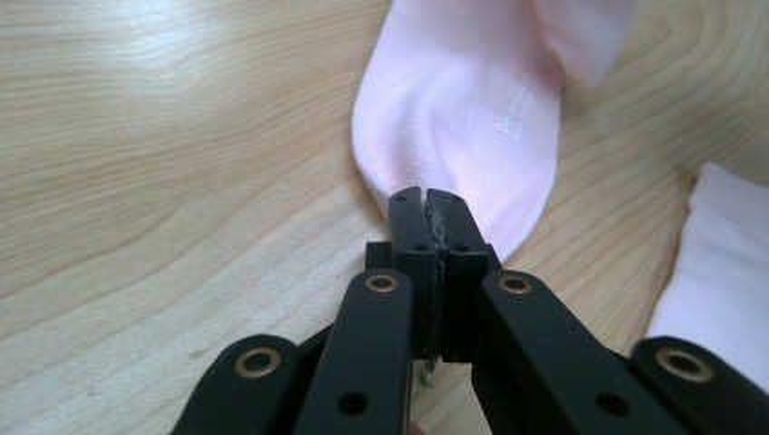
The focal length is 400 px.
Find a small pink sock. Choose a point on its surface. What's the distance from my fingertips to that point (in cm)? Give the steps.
Where the fingertips would meet: pixel (418, 243), depth ≈ 11.4 cm
Small pink sock: pixel (457, 113), depth ≈ 13.1 cm
Ahead = object depth - fingertip depth = 13.1 - 11.4 = 1.7 cm
Right of the fingertips ≈ 1.5 cm
Down from the fingertips ≈ -4.2 cm
Straight-line distance = √(ahead² + right² + down²) = √(1.7² + 1.5² + (-4.2)²) = 4.8 cm
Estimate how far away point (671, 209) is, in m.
0.154
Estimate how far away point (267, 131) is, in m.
0.119
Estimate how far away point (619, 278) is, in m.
0.129
